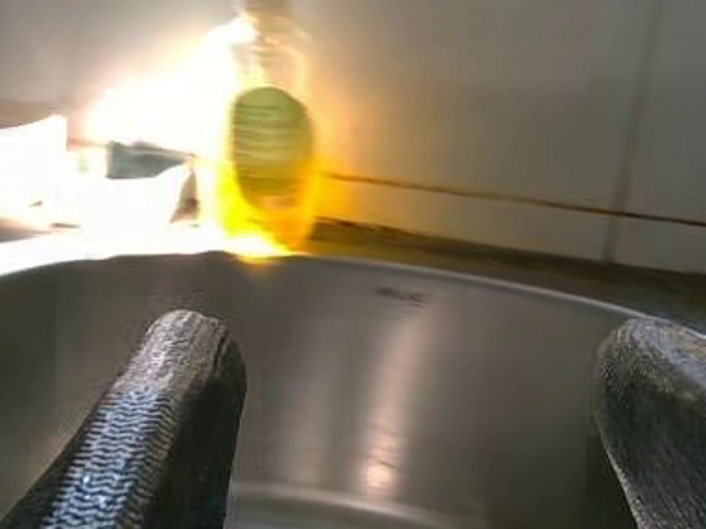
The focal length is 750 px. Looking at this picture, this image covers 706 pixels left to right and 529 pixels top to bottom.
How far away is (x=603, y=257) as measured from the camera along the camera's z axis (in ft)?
1.515

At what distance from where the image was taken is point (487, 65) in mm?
446

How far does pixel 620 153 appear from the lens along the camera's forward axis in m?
0.442

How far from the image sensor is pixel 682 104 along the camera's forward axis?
0.425 meters

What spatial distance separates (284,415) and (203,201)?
0.468 ft

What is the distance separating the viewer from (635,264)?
45.9 cm

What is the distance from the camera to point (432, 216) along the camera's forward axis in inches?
18.93

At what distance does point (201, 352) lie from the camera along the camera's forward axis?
8.6cm

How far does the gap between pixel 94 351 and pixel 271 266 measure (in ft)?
0.367

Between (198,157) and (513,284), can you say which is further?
(198,157)

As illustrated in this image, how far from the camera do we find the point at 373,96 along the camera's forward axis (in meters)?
0.469

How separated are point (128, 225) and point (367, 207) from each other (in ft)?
0.497

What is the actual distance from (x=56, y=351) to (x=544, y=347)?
27.0 centimetres

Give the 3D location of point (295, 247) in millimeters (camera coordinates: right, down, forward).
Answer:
(-34, -10, 456)

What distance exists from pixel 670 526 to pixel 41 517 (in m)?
0.065

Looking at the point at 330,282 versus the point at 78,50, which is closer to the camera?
the point at 330,282

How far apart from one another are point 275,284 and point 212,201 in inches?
2.46

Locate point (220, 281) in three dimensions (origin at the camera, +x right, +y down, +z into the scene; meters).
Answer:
(-0.079, 0.010, 0.445)

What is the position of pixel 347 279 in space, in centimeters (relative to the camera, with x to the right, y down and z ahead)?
(-0.3, 0.9, 44.5)

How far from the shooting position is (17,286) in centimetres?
38.9
